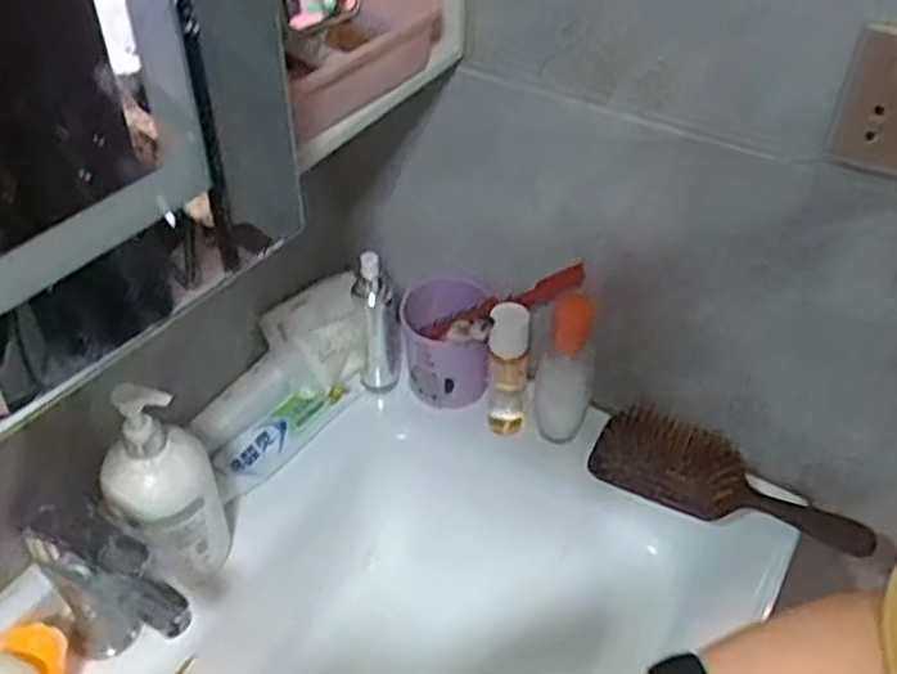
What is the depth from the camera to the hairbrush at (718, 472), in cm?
76.6
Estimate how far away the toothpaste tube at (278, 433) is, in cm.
80.6
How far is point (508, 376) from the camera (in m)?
0.77
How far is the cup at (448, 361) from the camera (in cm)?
82.5
